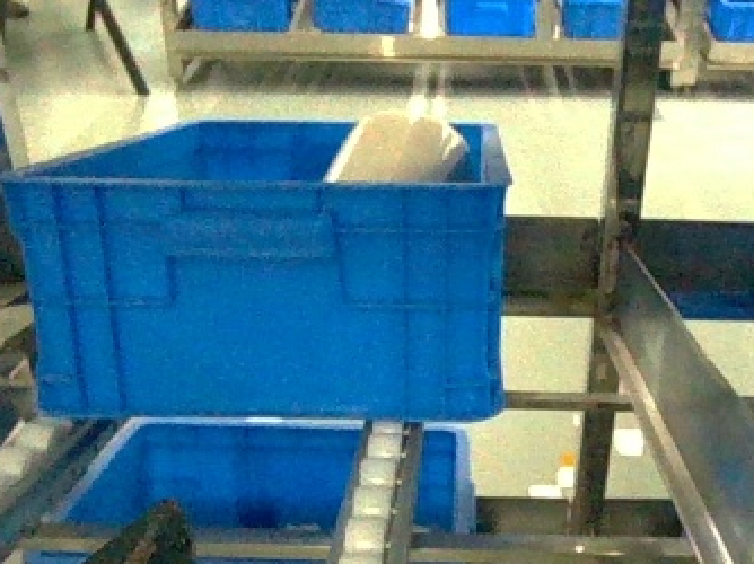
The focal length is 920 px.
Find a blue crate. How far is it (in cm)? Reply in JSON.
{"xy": [260, 265], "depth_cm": 57.4}
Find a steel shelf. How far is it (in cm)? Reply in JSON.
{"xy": [630, 170], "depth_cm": 93.0}
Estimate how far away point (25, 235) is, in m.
0.565
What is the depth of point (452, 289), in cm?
57.7
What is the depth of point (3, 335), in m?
0.869
